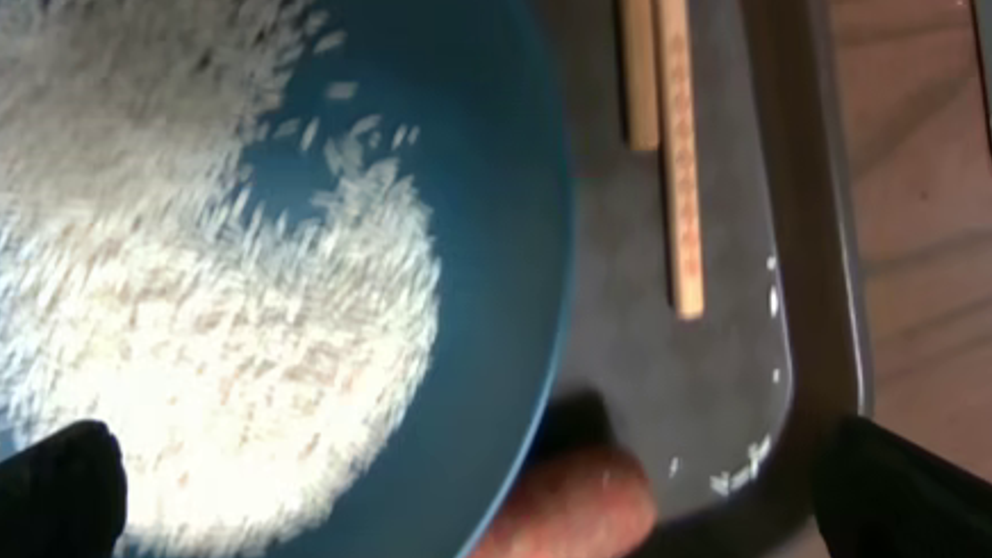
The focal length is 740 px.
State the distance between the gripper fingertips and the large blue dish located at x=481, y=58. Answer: approx. 79 mm
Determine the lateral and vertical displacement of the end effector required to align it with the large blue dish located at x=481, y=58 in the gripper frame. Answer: 4 mm to the right / 33 mm up
